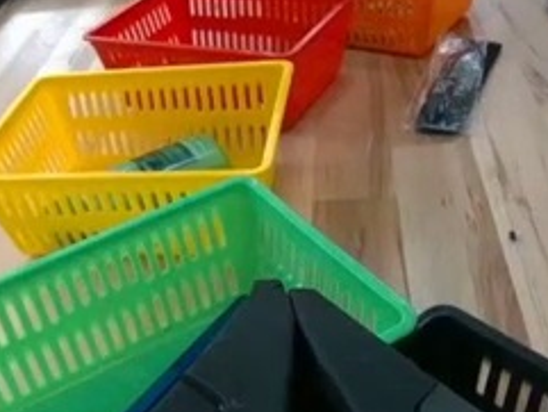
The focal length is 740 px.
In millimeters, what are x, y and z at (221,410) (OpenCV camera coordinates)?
(-5, 19, 68)

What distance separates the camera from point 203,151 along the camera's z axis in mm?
448

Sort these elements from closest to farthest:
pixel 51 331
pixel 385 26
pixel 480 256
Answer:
pixel 51 331 → pixel 480 256 → pixel 385 26

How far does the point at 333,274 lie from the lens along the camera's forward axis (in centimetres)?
28.9

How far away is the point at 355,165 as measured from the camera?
0.459m

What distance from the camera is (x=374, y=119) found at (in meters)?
0.508

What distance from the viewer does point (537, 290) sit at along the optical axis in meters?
0.346

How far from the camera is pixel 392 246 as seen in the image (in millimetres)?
387

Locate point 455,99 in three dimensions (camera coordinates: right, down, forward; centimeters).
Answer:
(12.1, -7.2, 50.7)

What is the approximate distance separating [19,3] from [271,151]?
1.941 ft

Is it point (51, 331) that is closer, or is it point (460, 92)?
point (51, 331)

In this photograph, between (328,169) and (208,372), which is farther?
(328,169)

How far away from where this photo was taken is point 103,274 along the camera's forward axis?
326mm

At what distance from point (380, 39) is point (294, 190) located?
201 mm

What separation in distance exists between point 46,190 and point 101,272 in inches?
3.24

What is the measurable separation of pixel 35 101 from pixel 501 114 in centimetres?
30.5

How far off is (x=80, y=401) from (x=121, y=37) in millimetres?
338

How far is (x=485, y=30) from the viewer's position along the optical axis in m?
0.605

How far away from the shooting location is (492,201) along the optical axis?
411mm

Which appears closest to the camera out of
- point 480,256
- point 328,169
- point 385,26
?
point 480,256

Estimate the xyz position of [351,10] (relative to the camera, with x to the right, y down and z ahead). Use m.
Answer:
(0.057, -0.146, 0.558)

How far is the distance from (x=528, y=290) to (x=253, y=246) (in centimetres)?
12.8
